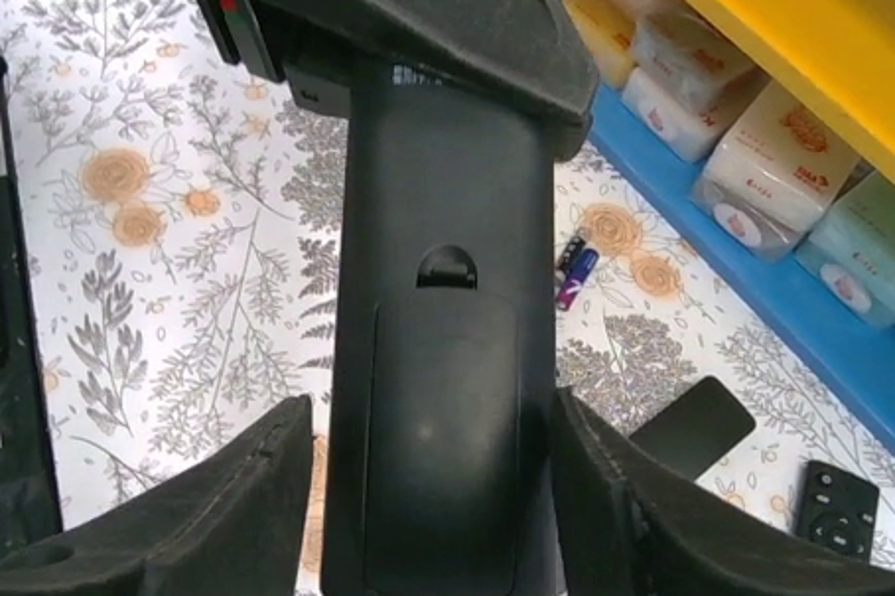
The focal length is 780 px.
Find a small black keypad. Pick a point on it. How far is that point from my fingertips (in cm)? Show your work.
Where the fingertips would meet: pixel (431, 414), depth ≈ 14.9 cm
Small black keypad: pixel (832, 508), depth ≈ 39.5 cm
Forward = object depth − fingertip depth = 39.5 − 14.9 = 24.6 cm
Right of the fingertips ≈ 20.4 cm
Down from the fingertips ≈ 8.0 cm
Straight-line distance = √(forward² + right² + down²) = √(24.6² + 20.4² + 8.0²) = 32.9 cm
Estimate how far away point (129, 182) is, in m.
0.462
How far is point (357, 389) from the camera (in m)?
0.149
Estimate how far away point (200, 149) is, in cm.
47.9
